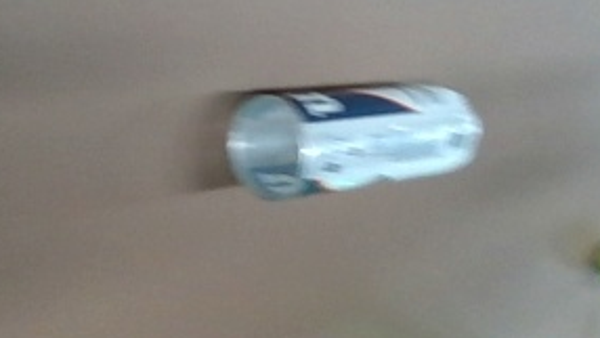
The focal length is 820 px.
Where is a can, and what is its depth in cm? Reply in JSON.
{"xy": [296, 141], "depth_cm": 56.1}
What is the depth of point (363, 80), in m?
0.67
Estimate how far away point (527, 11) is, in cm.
78.4
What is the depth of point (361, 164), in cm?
59.3
